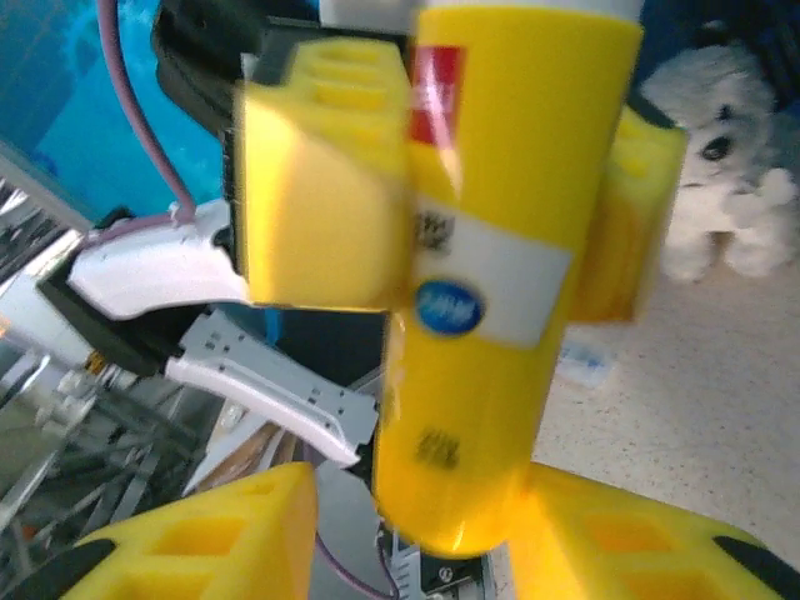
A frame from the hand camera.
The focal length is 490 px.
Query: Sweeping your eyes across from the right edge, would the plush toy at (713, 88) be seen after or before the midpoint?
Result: before
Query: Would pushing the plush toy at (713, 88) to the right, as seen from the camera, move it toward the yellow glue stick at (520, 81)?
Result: no
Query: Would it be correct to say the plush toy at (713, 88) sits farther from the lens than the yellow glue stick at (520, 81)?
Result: yes
